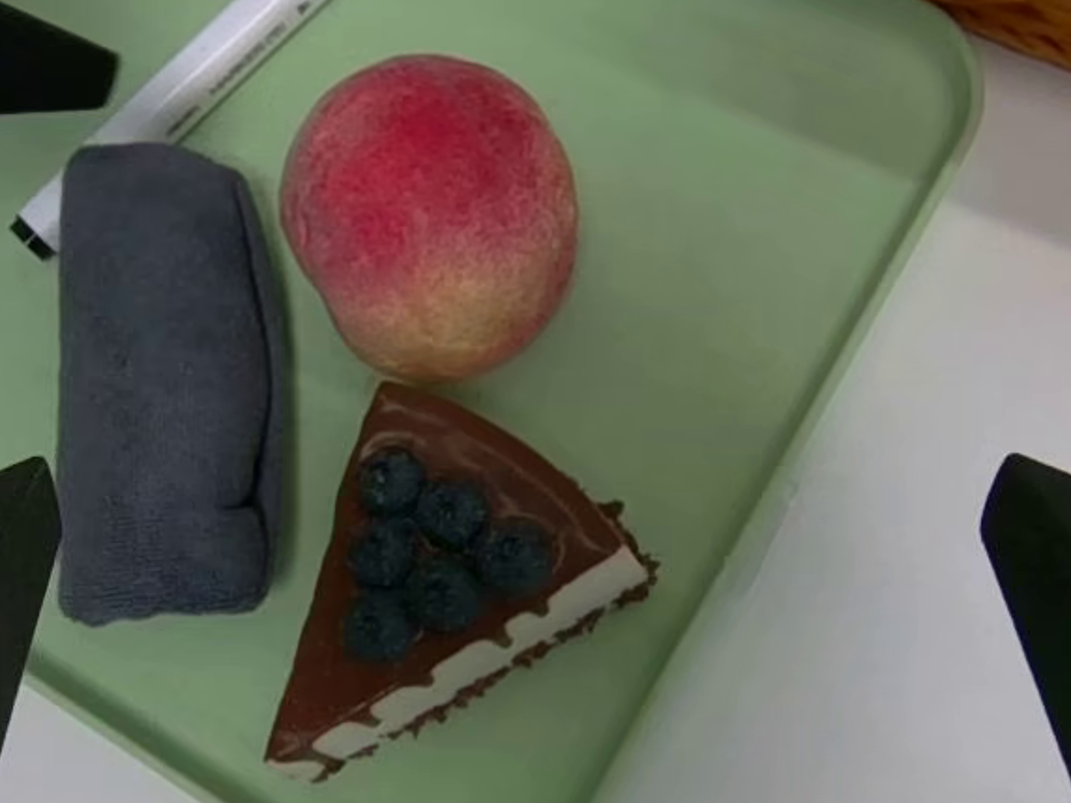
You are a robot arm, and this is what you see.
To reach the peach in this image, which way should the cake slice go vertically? up
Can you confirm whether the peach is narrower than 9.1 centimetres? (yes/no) yes
